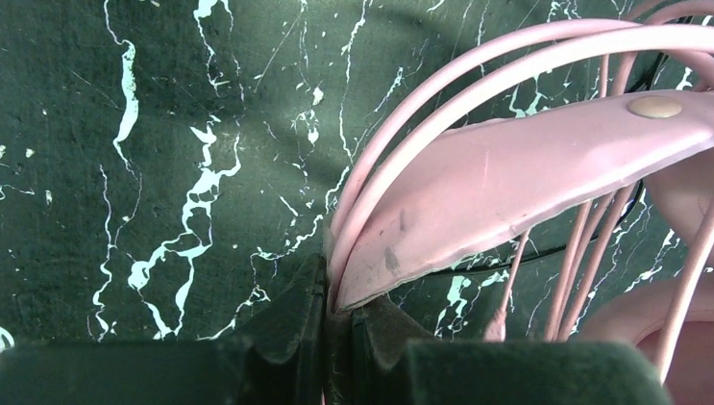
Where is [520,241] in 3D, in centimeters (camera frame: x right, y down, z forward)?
(12.1, 2.9, 31.0)

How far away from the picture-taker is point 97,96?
0.192 m

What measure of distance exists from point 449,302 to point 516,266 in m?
0.058

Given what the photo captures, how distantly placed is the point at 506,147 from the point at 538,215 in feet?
0.069

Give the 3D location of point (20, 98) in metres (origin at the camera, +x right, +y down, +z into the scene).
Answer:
(-0.153, -0.047, 0.184)

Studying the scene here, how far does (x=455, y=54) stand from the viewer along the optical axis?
233 mm

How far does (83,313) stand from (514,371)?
0.915ft

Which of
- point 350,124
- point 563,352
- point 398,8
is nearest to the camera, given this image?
point 563,352

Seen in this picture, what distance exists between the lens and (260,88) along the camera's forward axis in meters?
0.212

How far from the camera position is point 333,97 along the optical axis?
225mm

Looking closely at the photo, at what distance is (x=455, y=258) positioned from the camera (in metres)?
0.098

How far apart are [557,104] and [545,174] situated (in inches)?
7.55

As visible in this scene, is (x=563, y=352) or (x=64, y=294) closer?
(x=563, y=352)

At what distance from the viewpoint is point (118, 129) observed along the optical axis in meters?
0.201

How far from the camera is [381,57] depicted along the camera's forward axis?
0.222 metres

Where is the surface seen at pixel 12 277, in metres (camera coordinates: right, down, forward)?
(-0.190, 0.041, 0.219)

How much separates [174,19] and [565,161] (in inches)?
6.86

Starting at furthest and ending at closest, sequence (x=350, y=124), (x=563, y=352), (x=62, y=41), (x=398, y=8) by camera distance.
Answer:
(x=350, y=124) > (x=398, y=8) > (x=62, y=41) > (x=563, y=352)

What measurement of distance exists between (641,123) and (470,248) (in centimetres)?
5.4

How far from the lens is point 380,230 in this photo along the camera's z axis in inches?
4.19

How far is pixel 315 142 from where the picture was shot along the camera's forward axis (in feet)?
0.766

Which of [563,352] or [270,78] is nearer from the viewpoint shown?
[563,352]

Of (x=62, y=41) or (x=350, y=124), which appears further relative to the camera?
(x=350, y=124)
